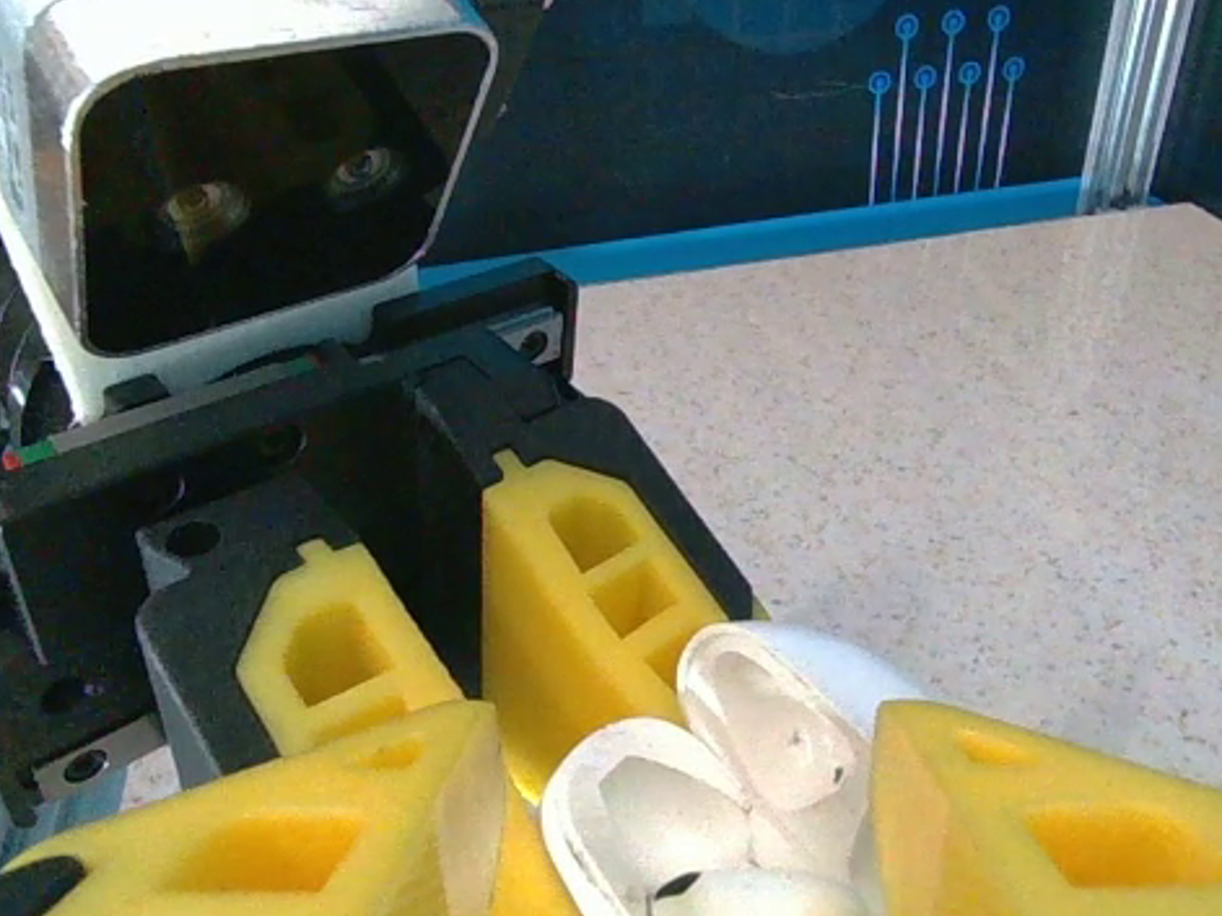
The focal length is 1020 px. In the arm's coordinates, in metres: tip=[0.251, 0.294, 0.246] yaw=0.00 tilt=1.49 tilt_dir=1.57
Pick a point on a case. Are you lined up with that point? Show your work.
Case: pixel (662, 818)
Where the gripper would land if lowered straight down: (685, 860)
Offset right in the image ≈ -0.002 m
Offset up in the image ≈ 0.004 m
Image right, in the arm's axes = (cos(yaw), sin(yaw)) = (cos(0.00), sin(0.00)) = (1.000, 0.000)
Image up, in the arm's axes = (-sin(yaw), cos(yaw)) = (0.000, 1.000)
Move = offset right × image right + offset up × image up = -0.002 × (1.000, 0.000) + 0.004 × (0.000, 1.000) = (-0.002, 0.004) m
Target = tip + move = (0.251, 0.294) + (-0.002, 0.004) = (0.249, 0.298) m
Distance to move = √((-0.002)² + 0.004²) = 0.004 m
Lined up (within 0.02 m)? 0.004 < 0.02, so yes
